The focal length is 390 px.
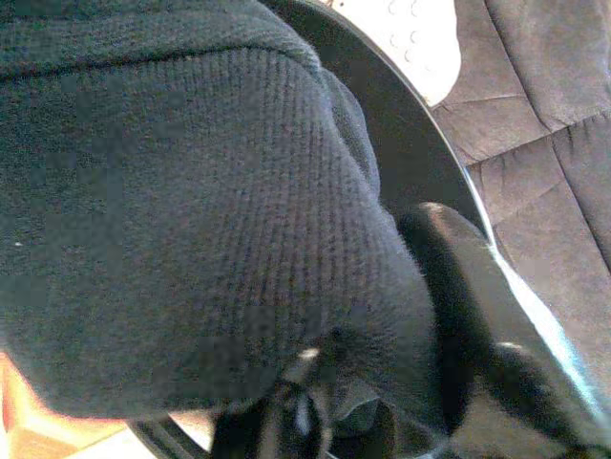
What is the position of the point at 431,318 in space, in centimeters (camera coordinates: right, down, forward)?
(1.9, 1.5, 6.1)

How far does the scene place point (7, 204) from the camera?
0.06m

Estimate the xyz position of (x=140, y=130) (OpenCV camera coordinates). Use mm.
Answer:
(-27, -15, 63)

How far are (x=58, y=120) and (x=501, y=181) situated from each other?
91.9cm

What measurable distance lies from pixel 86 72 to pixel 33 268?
32mm

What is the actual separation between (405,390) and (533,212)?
90.3 cm

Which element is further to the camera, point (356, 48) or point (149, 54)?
point (356, 48)

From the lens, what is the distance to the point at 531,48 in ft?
2.69

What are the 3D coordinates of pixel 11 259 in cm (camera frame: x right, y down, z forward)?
(-4.8, 0.6, 6.3)

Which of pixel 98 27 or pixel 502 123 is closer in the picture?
pixel 98 27

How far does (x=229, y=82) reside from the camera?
0.198ft

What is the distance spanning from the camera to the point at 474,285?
56 millimetres

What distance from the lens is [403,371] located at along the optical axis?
2.34 inches

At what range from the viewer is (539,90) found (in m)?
0.83

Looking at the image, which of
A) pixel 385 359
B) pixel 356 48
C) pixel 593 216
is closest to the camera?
pixel 385 359

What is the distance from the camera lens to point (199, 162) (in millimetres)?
60

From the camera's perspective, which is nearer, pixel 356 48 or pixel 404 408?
pixel 404 408

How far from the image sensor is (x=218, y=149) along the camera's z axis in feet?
0.20

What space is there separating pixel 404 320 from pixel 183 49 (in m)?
0.05

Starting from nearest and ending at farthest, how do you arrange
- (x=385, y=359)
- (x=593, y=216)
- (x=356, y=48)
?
(x=385, y=359) → (x=356, y=48) → (x=593, y=216)

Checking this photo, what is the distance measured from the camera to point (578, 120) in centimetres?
83.1

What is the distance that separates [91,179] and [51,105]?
1.2 cm

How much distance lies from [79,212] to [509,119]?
3.090ft
